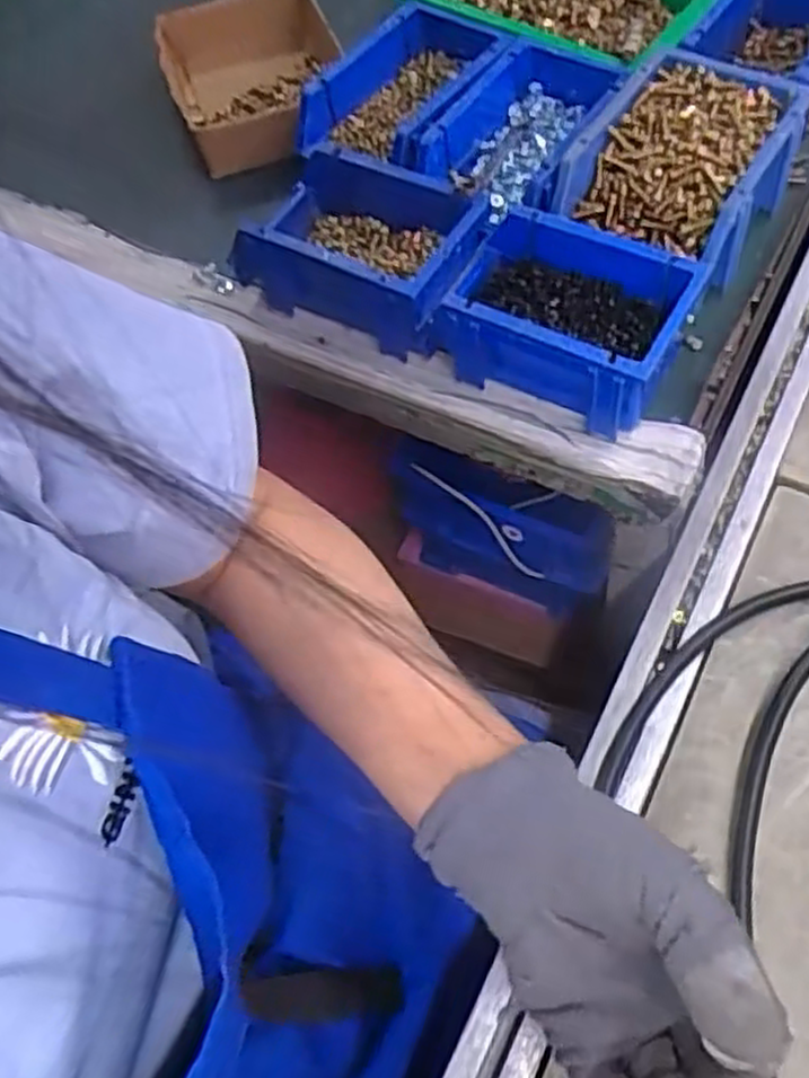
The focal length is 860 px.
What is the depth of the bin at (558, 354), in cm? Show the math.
Opposite edges: (460, 274), (671, 358)
Physical size ≈ 14.6 cm
Size in the image = √((671 − 460)² + (358 − 274)²) = 227 px
Distance = focal length × physical size ÷ size in the image = 860 × 14.6 ÷ 227 = 55.3 cm
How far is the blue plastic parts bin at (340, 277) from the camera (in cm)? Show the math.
Opposite edges: (237, 230), (436, 309)
Physical size ≈ 14.7 cm
Size in the image = √((436 − 237)² + (309 − 230)²) = 214 px
Distance = focal length × physical size ÷ size in the image = 860 × 14.7 ÷ 214 = 59.1 cm
